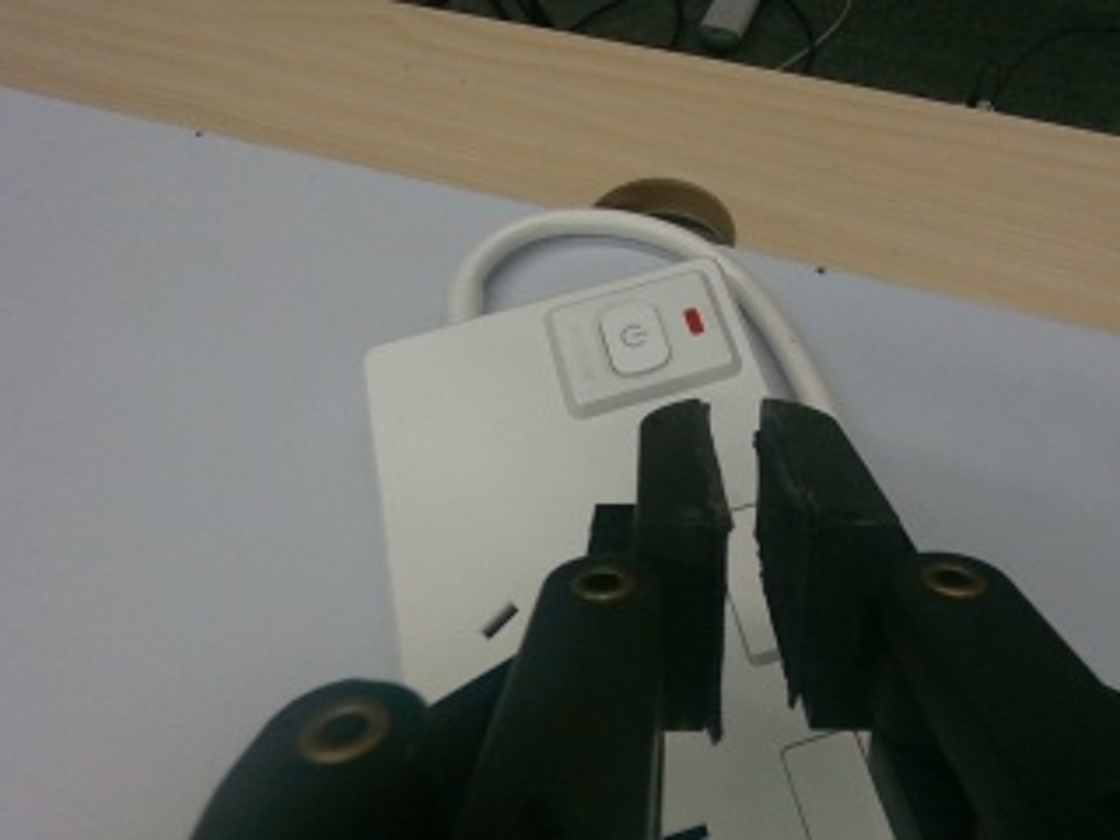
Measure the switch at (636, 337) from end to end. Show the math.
True size ~ 1.3 cm
Edge pixels: (606, 348), (662, 329)
Apparent size = sqrt((662 - 606)**2 + (348 - 329)**2) = 59 px
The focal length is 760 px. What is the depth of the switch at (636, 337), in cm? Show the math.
Depth = focal length * true size / apparent size = 760 * 1.3 / 59 = 16.7 cm
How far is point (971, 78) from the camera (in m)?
1.09
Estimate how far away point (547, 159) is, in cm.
26.1
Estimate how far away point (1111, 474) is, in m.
0.18
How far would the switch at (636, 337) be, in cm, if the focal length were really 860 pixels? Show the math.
Depth = focal length * true size / apparent size = 860 * 1.3 / 59 = 18.9 cm
